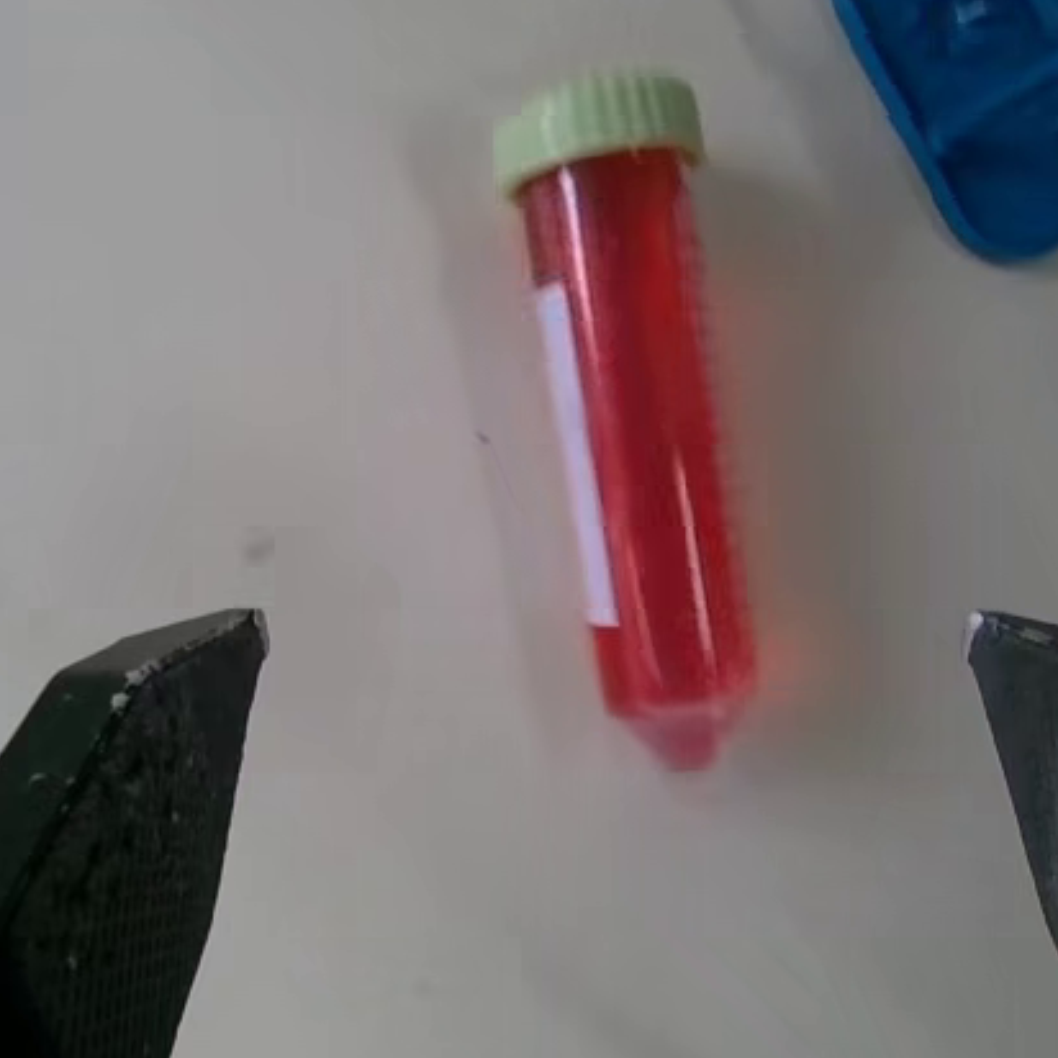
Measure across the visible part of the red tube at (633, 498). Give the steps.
True span ~ 11.4 cm
Endpoints: (590, 75), (660, 755)
Span in pixels = sqrt((660 - 590)**2 + (755 - 75)**2) = 684 px
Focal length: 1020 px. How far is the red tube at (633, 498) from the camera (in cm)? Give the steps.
Distance from the camera = focal length * true span / span in pixels = 1020 * 11.4 / 684 = 17.0 cm
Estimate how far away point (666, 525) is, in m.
0.166
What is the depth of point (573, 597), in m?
0.184
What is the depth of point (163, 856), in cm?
7.6
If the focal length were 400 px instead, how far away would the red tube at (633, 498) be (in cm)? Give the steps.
Distance from the camera = focal length * true span / span in pixels = 400 * 11.4 / 684 = 6.7 cm
